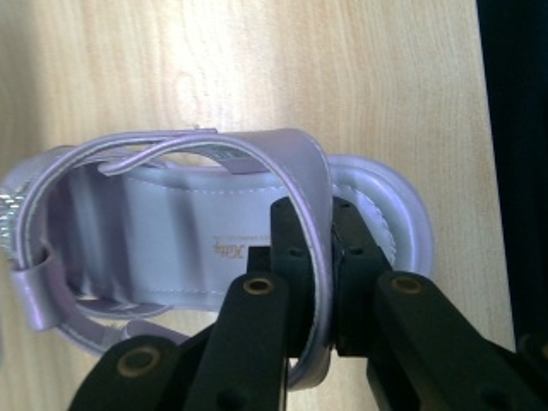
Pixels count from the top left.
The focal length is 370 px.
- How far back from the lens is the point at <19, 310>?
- ~0.192 meters
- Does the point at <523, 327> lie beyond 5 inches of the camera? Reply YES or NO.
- YES
